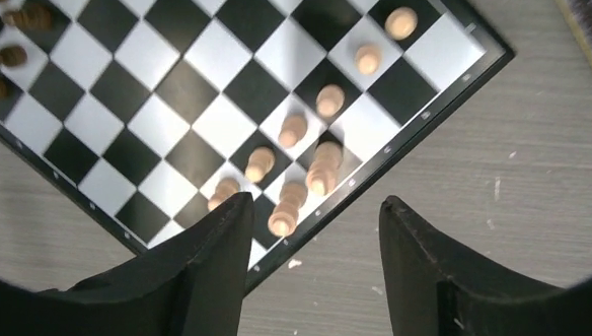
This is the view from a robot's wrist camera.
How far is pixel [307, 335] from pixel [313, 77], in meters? 0.207 m.
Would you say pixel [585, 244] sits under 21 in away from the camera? Yes.
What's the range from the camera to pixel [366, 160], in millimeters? 275 mm.
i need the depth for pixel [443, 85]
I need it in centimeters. 25.1 cm.
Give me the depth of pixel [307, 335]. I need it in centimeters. 35.2 cm.
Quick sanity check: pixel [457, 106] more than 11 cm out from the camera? Yes.
